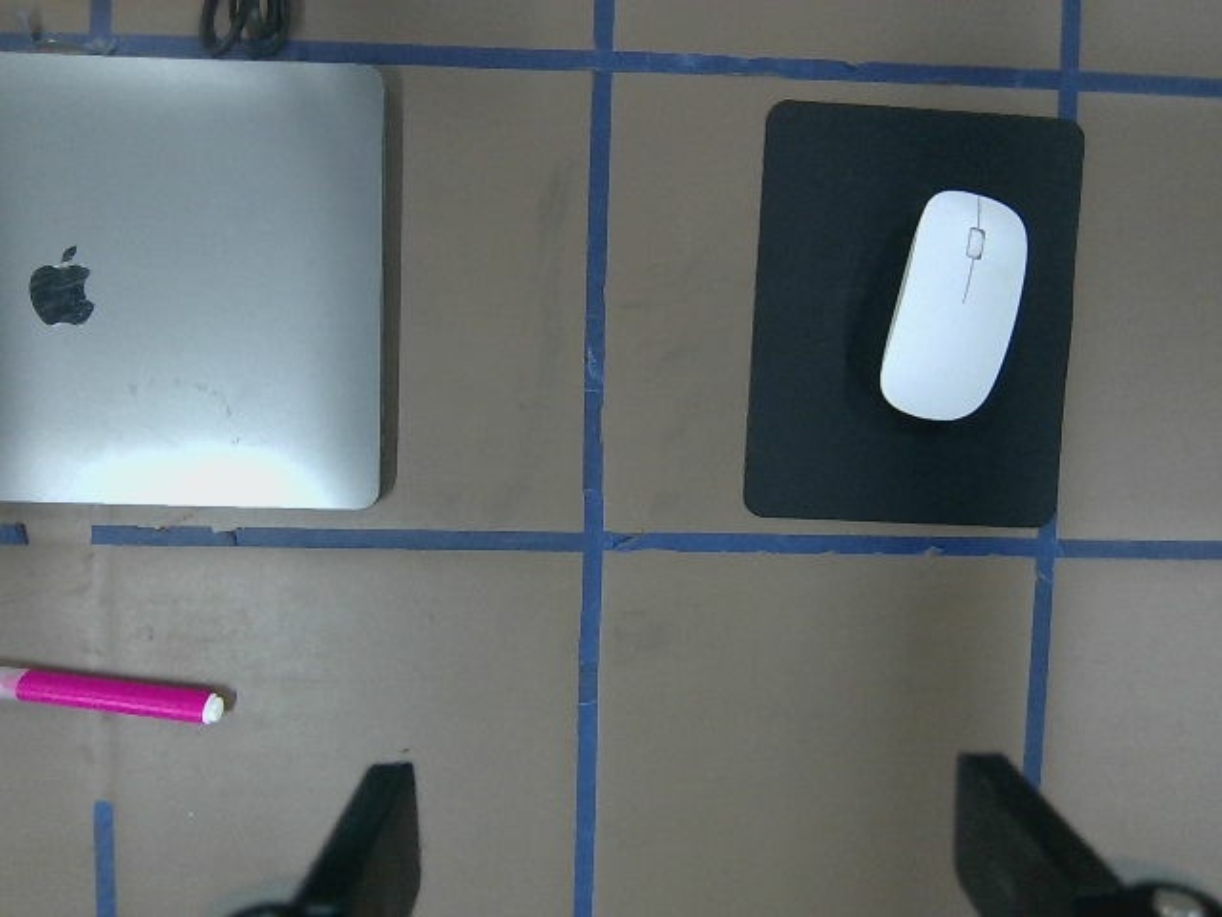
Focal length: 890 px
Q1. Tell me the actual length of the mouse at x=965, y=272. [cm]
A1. 11.2 centimeters.

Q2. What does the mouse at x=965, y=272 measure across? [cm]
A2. 5.9 centimeters.

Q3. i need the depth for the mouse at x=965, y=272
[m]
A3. 0.432 meters.

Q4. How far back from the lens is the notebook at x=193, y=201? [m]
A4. 0.429 meters.

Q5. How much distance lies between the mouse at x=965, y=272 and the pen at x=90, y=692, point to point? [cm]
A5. 47.8 centimeters.

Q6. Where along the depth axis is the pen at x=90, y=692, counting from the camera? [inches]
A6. 17.3 inches.

